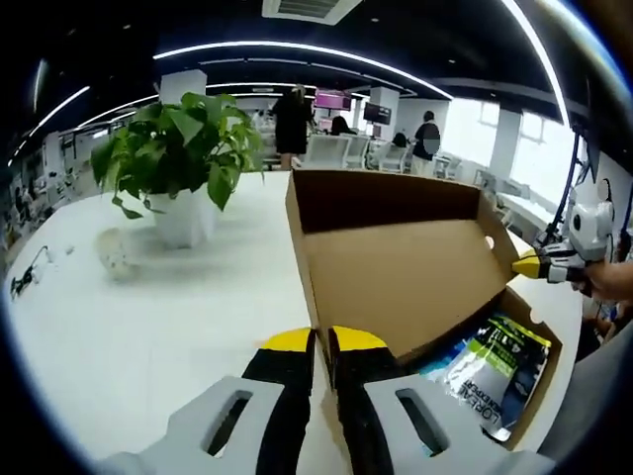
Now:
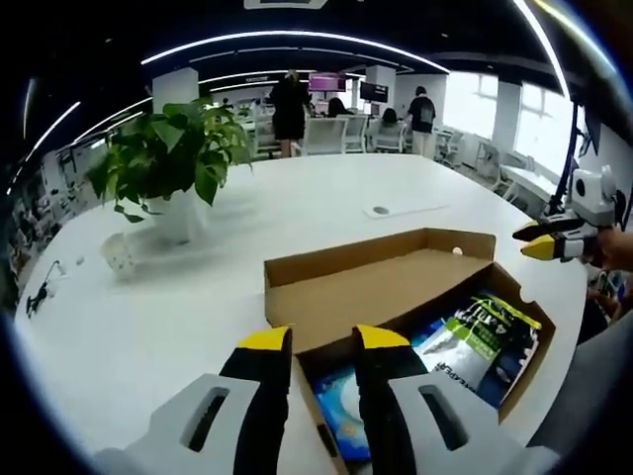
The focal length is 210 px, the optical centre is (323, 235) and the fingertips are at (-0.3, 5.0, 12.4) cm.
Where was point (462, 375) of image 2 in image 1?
[487, 391]
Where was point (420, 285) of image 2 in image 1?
[444, 308]
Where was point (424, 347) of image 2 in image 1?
[452, 368]
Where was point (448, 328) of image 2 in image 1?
[471, 348]
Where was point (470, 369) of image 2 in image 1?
[493, 386]
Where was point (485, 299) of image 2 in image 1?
[500, 321]
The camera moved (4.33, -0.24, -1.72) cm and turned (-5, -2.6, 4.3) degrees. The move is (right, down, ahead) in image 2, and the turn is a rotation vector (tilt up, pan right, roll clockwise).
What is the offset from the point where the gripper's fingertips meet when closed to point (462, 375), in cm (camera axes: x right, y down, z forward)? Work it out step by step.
Match in image 1: (487, 391)
Lens distortion: too large to triangulate
Estimated depth ~ 13.3 cm
Right of the camera ~ 13.3 cm
Down from the camera ~ 13.3 cm
Offset = (right, down, depth) - fingertips = (13.3, 13.3, 13.3) - (-0.3, 5.0, 12.4) = (13.6, 8.3, 0.9) cm
Would closing now pinch that exact spot? no
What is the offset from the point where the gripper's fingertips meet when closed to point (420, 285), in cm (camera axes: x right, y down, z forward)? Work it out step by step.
Match in image 1: (444, 308)
Lens distortion: too large to triangulate
Estimated depth ~ 22.3 cm
Right of the camera ~ 11.4 cm
Down from the camera ~ 5.9 cm
Offset = (right, down, depth) - fingertips = (11.4, 5.9, 22.3) - (-0.3, 5.0, 12.4) = (11.7, 0.9, 9.9) cm
Would closing now pinch that exact spot? no
